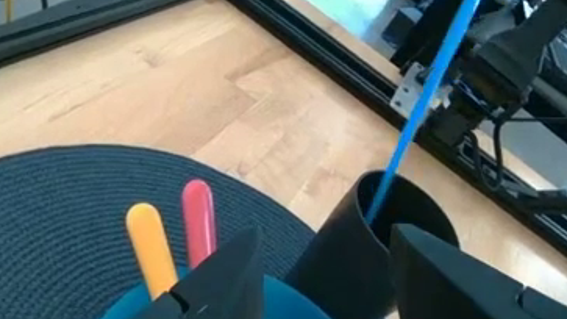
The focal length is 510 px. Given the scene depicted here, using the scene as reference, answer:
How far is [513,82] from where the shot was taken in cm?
59.6

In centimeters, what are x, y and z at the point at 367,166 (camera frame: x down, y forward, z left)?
(0.8, 57.3, -9.5)

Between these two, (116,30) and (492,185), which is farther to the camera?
(492,185)

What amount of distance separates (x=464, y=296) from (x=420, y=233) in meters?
0.03

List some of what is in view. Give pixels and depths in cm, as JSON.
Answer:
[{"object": "pink handle", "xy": [197, 215], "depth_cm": 27.3}, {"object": "orange handle", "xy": [146, 247], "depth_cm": 25.1}]

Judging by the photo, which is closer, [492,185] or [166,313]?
[166,313]

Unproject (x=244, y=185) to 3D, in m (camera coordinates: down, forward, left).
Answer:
(0.023, 0.447, 0.035)

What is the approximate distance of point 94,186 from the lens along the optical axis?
0.37 m

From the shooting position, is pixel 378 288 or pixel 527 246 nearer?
pixel 378 288

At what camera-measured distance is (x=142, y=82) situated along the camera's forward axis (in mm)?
482

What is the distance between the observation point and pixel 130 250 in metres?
0.35

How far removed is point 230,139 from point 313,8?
39.0cm

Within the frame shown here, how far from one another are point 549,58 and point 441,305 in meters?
1.00

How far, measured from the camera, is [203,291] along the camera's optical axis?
74mm

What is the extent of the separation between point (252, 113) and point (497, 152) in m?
0.34

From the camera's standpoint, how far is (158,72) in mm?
505

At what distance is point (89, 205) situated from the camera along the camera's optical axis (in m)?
0.36

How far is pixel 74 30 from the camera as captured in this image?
0.46m
